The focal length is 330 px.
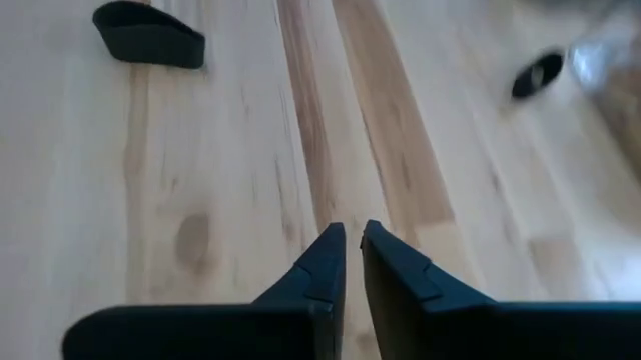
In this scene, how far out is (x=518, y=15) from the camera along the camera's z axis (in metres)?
0.303

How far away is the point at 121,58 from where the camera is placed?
196 millimetres

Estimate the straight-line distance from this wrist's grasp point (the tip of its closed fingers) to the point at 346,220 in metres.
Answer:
0.078

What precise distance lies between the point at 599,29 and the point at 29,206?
474mm

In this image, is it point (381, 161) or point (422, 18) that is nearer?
point (381, 161)

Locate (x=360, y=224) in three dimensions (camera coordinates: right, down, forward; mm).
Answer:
(19, 26, 187)

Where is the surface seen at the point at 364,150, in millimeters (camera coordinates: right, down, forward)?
(24, -19, 208)

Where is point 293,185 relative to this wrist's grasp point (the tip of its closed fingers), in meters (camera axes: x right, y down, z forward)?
(-0.030, -0.015, 0.080)

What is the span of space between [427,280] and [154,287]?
0.138 meters

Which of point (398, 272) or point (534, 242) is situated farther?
point (534, 242)

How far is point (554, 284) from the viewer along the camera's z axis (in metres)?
0.197

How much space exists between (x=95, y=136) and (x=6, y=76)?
6.2 centimetres

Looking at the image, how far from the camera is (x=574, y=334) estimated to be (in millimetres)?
35

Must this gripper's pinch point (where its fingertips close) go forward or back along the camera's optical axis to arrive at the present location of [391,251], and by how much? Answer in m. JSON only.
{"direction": "back", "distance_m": 0.029}

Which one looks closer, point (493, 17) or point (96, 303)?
point (96, 303)

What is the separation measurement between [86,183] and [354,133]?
0.499ft

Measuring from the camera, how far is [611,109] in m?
0.265

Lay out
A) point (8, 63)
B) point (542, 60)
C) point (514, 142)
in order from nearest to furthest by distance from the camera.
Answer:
point (8, 63), point (514, 142), point (542, 60)

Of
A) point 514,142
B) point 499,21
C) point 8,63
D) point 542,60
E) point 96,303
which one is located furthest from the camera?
point 499,21

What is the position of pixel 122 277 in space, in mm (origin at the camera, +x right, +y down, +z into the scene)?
(-96, 46, 152)

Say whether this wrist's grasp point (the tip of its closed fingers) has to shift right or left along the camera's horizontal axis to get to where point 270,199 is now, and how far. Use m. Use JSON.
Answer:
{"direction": "left", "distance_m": 0.042}

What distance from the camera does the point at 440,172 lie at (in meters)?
0.214

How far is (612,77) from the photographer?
0.264 m

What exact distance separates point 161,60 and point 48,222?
0.109 metres

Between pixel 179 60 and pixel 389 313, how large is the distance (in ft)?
0.637

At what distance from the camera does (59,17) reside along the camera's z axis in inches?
7.95

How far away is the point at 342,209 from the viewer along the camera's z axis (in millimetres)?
189
